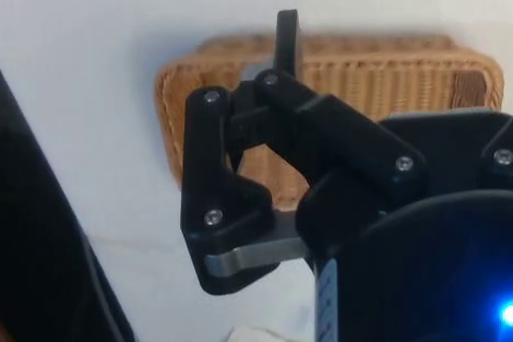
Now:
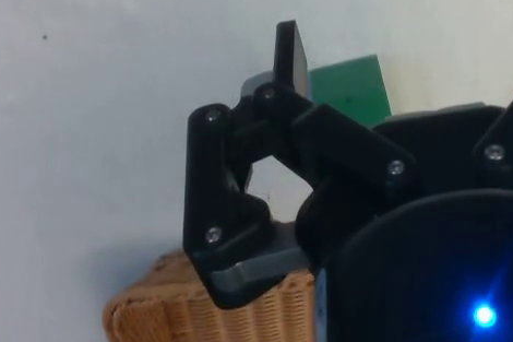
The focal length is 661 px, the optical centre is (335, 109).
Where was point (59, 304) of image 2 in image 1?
[105, 84]
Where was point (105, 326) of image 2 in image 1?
[155, 90]
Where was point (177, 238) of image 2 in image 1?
[219, 26]
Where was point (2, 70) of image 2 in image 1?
out of view
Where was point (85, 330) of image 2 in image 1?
[127, 112]
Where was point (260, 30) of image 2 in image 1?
out of view
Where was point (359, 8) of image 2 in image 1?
out of view
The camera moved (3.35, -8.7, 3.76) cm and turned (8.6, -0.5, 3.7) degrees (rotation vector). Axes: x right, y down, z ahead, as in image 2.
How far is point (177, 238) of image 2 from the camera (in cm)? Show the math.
Match in image 1: (219, 26)
Lens distortion: small
With the camera's turn undone = (219, 26) rotated by (-8.6, 0.5, -3.7) degrees = (224, 133)
Shift in y = 133 − 238 = -105 px
Pixels from centre = 133 − 109 = 24 px
Depth = (focal length × move down − pixels from centre × move ahead) ÷ shift = (661 × (-8.7) − 24 × 3.76) ÷ (-105) = (-5750.7 − 90.24) ÷ (-105) = -5840.94 ÷ (-105) = 55.6 cm
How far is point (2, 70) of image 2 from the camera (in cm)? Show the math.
Match in image 1: out of view, so can't triangulate
Depth by eye ≈ 47.1 cm
